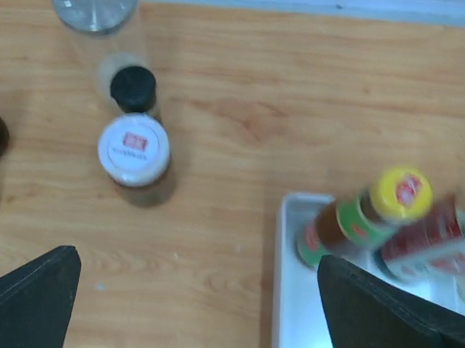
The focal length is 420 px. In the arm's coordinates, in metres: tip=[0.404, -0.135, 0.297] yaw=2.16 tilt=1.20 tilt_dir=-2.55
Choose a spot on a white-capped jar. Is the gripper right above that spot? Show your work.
White-capped jar: at (134, 150)
Where the gripper would land: (198, 316)
Error right in the image ~ -0.058 m
Error up in the image ~ 0.128 m
Image right, in the arm's axes = (cos(yaw), sin(yaw)) = (cos(2.16), sin(2.16)) = (-0.556, 0.831)
Image up, in the arm's axes = (-sin(yaw), cos(yaw)) = (-0.831, -0.556)
Move = error right * image right + error up * image up = -0.058 * (-0.556, 0.831) + 0.128 * (-0.831, -0.556) = (-0.074, -0.119) m
New position = tip + move = (0.404, -0.135) + (-0.074, -0.119) = (0.330, -0.254) m
Distance to move = sqrt((-0.074)**2 + (-0.119)**2) = 0.140 m
Lined up (within 0.02 m)? 0.140 >= 0.02, so no
